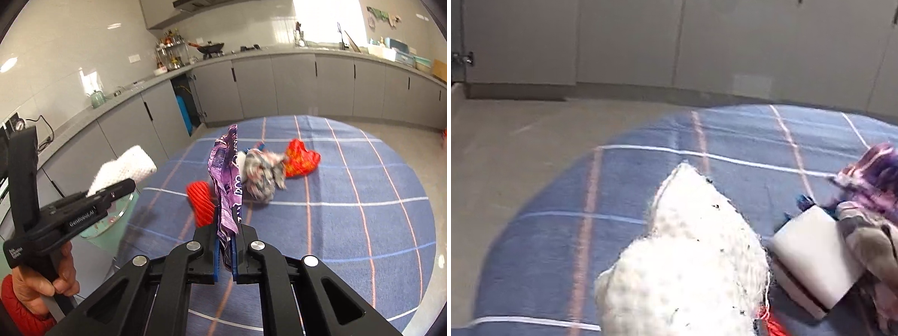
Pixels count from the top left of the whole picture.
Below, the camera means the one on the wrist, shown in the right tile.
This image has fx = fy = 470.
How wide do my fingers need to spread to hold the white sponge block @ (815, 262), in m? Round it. 0.06 m, roughly.
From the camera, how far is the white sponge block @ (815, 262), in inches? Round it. The white sponge block @ (815, 262) sits about 11 in away.
